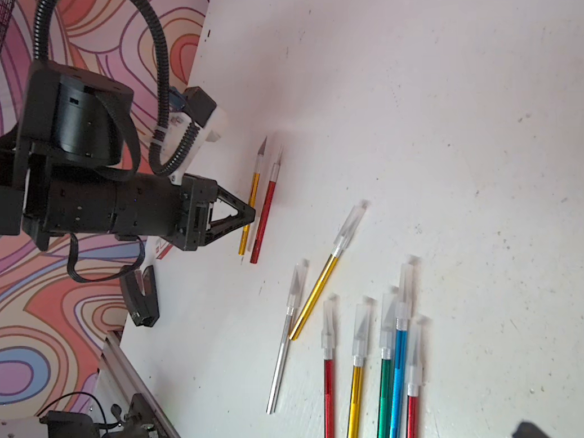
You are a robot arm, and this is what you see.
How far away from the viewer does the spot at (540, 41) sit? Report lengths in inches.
The camera is 10.1 in from the spot at (540, 41).
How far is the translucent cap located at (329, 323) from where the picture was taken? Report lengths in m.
About 0.349 m.
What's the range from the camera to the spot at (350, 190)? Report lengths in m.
Its depth is about 0.370 m.
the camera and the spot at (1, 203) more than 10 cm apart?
Yep.
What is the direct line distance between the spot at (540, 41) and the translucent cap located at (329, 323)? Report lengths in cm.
Around 27.1 cm, point to point.
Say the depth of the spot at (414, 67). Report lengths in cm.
Somewhere near 34.1 cm.
